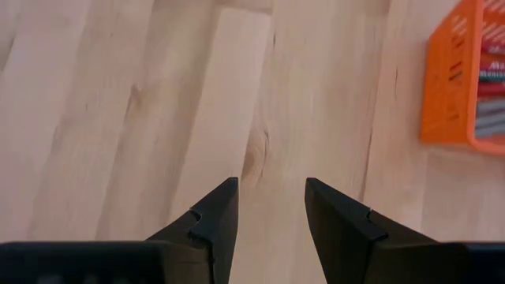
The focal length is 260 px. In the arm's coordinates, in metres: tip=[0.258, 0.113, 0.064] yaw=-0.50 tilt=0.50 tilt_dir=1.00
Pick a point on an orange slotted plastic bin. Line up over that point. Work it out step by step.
Orange slotted plastic bin: at (472, 26)
Going straight down, the gripper lands at: (261, 185)
Gap right in the picture ≈ 0.122 m
Gap up in the picture ≈ 0.094 m
Picture right, in the arm's axes = (cos(yaw), sin(yaw)) = (cos(-0.50), sin(-0.50)) = (0.878, -0.479)
Picture up, in the arm's axes = (-sin(yaw), cos(yaw)) = (0.479, 0.878)
Move = gap right × picture right + gap up × picture up = 0.122 × (0.878, -0.479) + 0.094 × (0.479, 0.878) = (0.152, 0.024) m
New position = tip + move = (0.258, 0.113) + (0.152, 0.024) = (0.410, 0.137) m
Length of the move = √(0.152² + 0.024²) = 0.154 m
Lined up before moving (within 0.02 m)? 0.154 ≥ 0.02, so no
